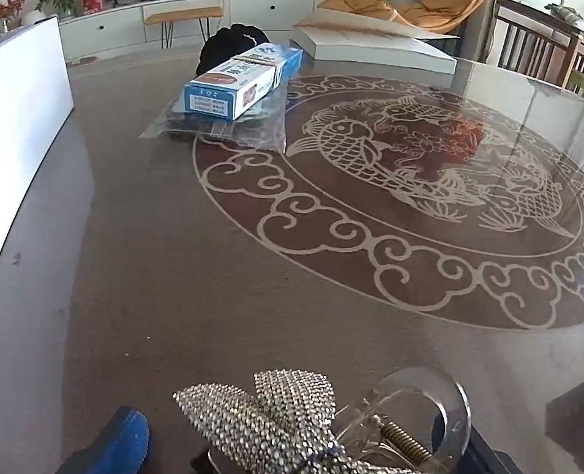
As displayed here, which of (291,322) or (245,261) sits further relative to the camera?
(245,261)

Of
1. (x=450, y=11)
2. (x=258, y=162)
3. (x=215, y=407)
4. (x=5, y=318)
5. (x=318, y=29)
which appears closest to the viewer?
(x=215, y=407)

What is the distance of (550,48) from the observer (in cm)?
165.5

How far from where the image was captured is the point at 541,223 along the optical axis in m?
0.215

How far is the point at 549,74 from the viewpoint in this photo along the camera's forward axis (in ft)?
5.682

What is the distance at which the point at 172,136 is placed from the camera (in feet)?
0.844

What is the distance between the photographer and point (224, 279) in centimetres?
15.8

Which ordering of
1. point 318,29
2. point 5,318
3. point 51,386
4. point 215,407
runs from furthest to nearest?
point 318,29 → point 5,318 → point 51,386 → point 215,407

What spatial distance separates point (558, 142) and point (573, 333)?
30.6 cm

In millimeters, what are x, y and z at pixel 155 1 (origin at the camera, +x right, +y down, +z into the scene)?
(-905, -1682, 2120)

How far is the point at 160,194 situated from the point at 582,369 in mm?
238

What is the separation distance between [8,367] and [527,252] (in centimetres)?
27.0

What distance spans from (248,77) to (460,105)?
0.780 ft

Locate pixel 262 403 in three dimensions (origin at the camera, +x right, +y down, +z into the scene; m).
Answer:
(-0.007, 0.040, 0.085)

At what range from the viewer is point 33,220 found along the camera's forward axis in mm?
186

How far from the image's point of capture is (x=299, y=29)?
47.5cm

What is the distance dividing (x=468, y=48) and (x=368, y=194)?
8.613ft

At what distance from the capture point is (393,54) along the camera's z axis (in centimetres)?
43.9

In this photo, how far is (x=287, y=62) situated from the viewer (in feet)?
0.993

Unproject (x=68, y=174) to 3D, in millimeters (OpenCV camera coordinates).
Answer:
(-149, -49, 222)

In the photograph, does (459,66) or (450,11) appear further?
(450,11)

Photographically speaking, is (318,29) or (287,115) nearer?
(287,115)

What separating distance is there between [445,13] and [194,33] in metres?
1.608
